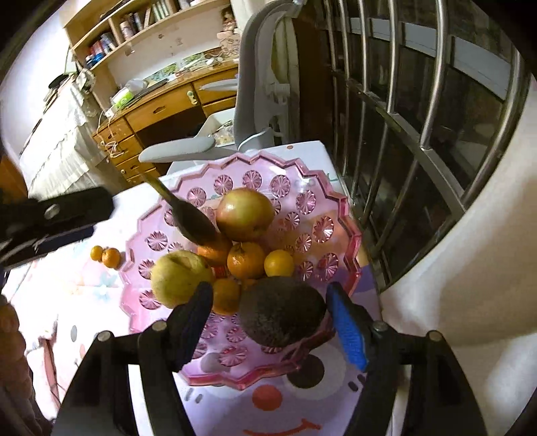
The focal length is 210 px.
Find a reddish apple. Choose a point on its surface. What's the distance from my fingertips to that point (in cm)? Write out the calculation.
Where the fingertips would meet: pixel (271, 287), depth ≈ 12.9 cm
Reddish apple: pixel (244, 214), depth ≈ 20.9 cm
Forward = object depth - fingertip depth = 20.9 - 12.9 = 8.0 cm
Right of the fingertips ≈ -2.6 cm
Down from the fingertips ≈ -5.3 cm
Straight-line distance = √(forward² + right² + down²) = √(8.0² + (-2.6)² + (-5.3)²) = 9.9 cm
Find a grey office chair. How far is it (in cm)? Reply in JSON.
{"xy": [264, 84], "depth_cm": 43.0}
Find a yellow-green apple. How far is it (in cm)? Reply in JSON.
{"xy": [179, 276], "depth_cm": 18.1}
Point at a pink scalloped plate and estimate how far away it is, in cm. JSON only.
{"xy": [339, 214], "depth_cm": 19.1}
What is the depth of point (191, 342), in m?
0.070
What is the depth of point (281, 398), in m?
0.161
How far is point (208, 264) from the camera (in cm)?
22.4
